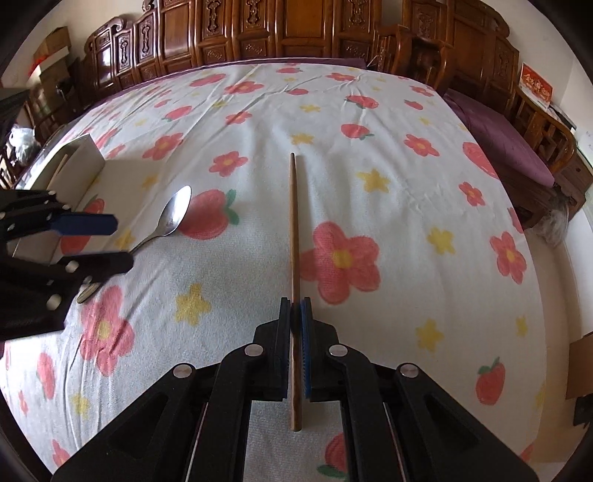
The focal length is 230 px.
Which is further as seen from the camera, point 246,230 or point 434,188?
point 434,188

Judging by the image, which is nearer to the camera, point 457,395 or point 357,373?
point 357,373

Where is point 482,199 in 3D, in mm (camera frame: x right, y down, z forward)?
(197, -54, 176)

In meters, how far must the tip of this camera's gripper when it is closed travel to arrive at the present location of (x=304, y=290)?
0.014

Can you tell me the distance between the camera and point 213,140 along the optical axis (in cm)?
21.8

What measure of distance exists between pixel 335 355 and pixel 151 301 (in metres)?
0.127

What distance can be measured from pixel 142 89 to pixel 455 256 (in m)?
0.759

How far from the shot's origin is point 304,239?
152mm

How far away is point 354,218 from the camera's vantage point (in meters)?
0.161

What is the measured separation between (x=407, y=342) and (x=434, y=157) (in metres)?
0.202

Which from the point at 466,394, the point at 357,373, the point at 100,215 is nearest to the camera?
the point at 357,373

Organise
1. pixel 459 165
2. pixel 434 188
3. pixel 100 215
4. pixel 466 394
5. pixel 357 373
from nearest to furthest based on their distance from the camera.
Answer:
pixel 357 373, pixel 466 394, pixel 100 215, pixel 434 188, pixel 459 165

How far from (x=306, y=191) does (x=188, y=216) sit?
9.6 centimetres

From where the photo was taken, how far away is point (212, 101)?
0.280 metres

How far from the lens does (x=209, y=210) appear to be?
0.550ft

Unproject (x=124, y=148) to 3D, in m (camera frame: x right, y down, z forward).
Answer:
(-0.248, -0.148, 0.237)

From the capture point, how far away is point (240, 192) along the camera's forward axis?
176 mm

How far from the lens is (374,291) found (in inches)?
5.25

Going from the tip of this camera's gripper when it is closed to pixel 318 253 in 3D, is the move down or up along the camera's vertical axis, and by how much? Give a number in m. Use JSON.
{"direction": "up", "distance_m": 0.034}

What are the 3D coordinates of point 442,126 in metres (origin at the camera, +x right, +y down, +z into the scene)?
(0.217, -0.183, 0.249)

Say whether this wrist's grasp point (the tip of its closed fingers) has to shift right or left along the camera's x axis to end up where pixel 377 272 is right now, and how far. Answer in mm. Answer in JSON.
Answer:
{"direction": "right", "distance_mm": 52}

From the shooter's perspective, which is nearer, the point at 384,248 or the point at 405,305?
the point at 405,305

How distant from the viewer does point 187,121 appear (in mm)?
252

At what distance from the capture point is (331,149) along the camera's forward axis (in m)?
0.203

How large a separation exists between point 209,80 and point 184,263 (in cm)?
42.3

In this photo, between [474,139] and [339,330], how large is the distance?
0.354 m

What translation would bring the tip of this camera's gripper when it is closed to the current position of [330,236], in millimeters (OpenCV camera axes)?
(23, -46, 24)
